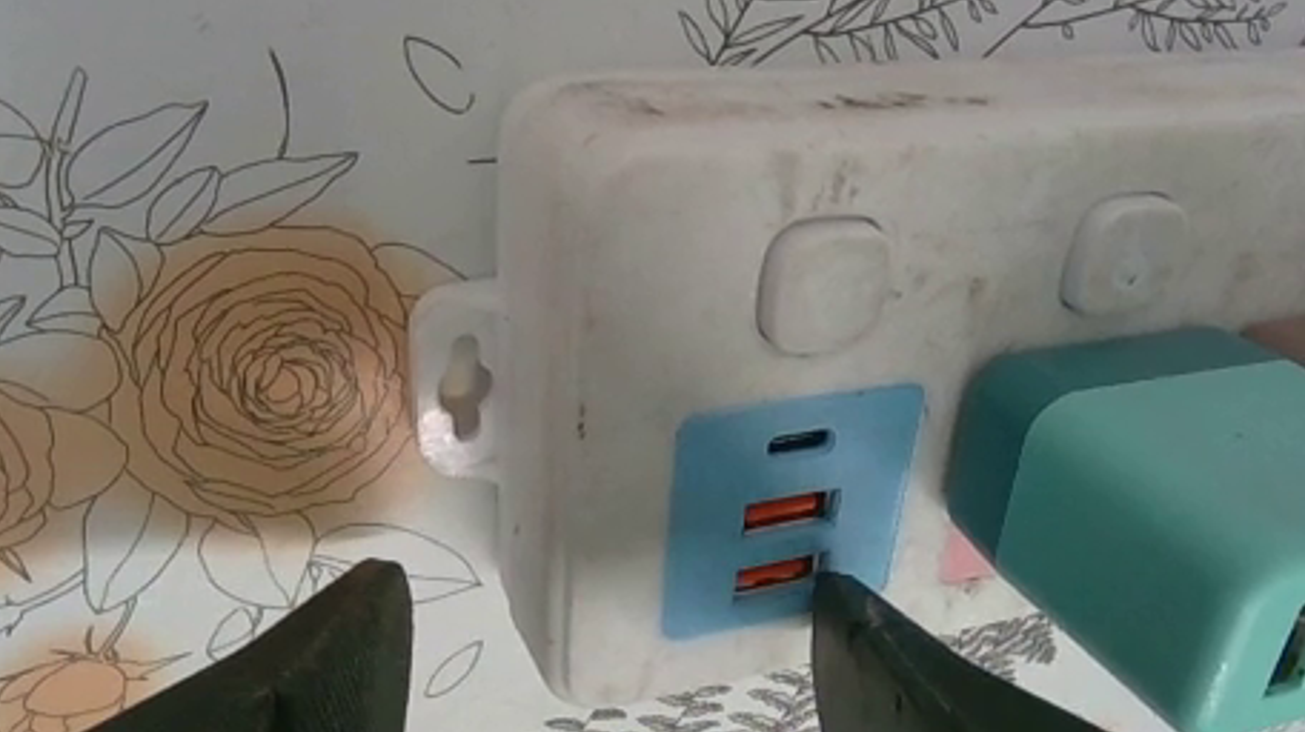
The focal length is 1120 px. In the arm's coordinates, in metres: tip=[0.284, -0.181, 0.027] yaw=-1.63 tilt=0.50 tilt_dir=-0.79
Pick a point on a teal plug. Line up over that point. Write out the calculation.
Teal plug: pixel (1252, 544)
Where the gripper would land: (605, 589)
Offset right in the picture ≈ 0.048 m
Offset up in the picture ≈ 0.028 m
Picture right, in the arm's axes = (cos(yaw), sin(yaw)) = (cos(-1.63), sin(-1.63)) = (-0.059, -0.998)
Picture up, in the arm's axes = (-sin(yaw), cos(yaw)) = (0.998, -0.059)
Move = offset right * picture right + offset up * picture up = 0.048 * (-0.059, -0.998) + 0.028 * (0.998, -0.059) = (0.025, -0.050) m
Target = tip + move = (0.284, -0.181) + (0.025, -0.050) = (0.309, -0.231) m
Distance to move = sqrt(0.025^2 + (-0.050)^2) = 0.056 m
Lined up before moving (within 0.02 m)? 0.056 >= 0.02, so no
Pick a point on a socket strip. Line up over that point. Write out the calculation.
Socket strip: pixel (725, 238)
Where the gripper would land: (605, 589)
Offset right in the picture ≈ 0.010 m
Offset up in the picture ≈ 0.051 m
Picture right, in the arm's axes = (cos(yaw), sin(yaw)) = (cos(-1.63), sin(-1.63)) = (-0.059, -0.998)
Picture up, in the arm's axes = (-sin(yaw), cos(yaw)) = (0.998, -0.059)
Move = offset right * picture right + offset up * picture up = 0.010 * (-0.059, -0.998) + 0.051 * (0.998, -0.059) = (0.050, -0.013) m
Target = tip + move = (0.284, -0.181) + (0.050, -0.013) = (0.334, -0.194) m
Distance to move = sqrt(0.050^2 + (-0.013)^2) = 0.052 m
Lined up before moving (within 0.02 m)? 0.052 >= 0.02, so no
